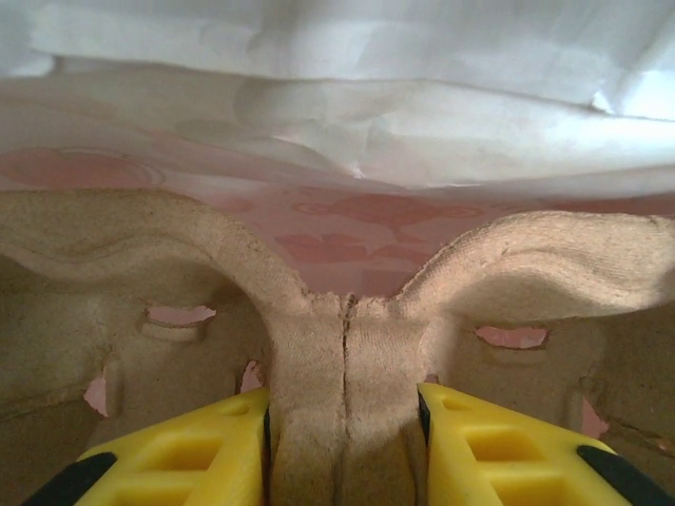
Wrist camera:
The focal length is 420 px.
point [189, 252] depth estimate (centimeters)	8.5
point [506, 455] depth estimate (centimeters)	7.1
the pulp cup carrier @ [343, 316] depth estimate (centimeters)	7.6
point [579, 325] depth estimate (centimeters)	11.9
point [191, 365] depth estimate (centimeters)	11.5
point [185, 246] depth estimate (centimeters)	8.3
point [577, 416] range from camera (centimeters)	11.8
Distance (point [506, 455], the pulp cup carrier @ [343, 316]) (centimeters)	3.7
